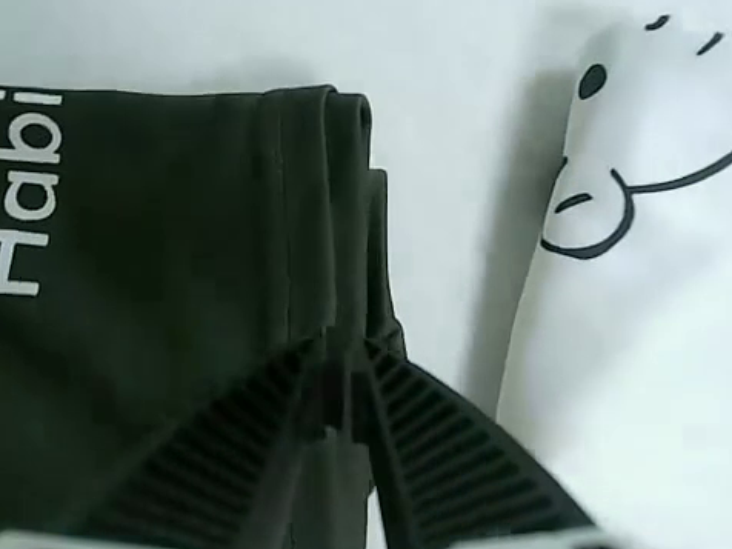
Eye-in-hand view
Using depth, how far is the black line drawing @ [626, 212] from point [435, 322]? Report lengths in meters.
~0.060 meters
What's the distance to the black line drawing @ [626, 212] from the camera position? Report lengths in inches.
Roughly 6.9 inches.
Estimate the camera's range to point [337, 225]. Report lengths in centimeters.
The camera is 17.4 centimeters from point [337, 225].
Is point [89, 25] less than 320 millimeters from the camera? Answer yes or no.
yes
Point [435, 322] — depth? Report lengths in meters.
The depth is 0.200 meters.
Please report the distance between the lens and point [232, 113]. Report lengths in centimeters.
Maybe 17.7 centimeters.
